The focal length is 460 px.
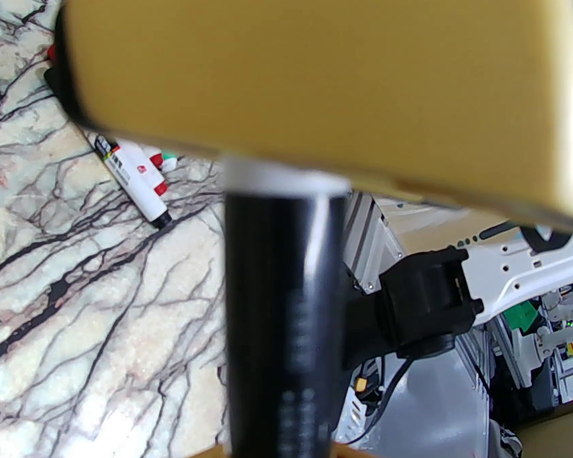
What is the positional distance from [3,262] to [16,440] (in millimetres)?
97

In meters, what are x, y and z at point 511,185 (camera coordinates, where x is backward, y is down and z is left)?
(-0.028, -0.003, -0.015)

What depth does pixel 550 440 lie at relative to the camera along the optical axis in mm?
2529

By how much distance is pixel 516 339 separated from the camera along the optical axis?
1144 millimetres

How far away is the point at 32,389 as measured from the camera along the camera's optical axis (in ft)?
0.648

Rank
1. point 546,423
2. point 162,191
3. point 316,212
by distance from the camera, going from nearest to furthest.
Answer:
point 316,212 < point 162,191 < point 546,423

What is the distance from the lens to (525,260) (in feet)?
1.116

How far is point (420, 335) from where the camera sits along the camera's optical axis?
35.9 cm

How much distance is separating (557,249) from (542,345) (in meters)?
1.033

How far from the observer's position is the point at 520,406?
8.770ft

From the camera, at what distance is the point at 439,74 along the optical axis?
26 mm

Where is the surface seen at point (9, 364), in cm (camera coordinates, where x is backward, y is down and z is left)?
(-19.2, 7.0, 14.3)

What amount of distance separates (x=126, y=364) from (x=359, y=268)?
1.208 ft

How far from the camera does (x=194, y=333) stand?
1.016 feet

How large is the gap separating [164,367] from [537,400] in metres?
3.334

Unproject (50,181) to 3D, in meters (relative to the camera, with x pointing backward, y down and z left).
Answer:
(-0.258, -0.031, 0.150)

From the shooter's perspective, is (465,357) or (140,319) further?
(465,357)

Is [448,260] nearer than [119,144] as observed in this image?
No

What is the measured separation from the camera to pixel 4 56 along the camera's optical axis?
25.3 centimetres

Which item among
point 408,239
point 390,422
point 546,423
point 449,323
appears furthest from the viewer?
point 546,423

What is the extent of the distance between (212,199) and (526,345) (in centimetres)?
115.2

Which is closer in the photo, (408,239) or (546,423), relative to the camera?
(408,239)

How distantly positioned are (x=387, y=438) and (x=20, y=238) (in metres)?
0.421
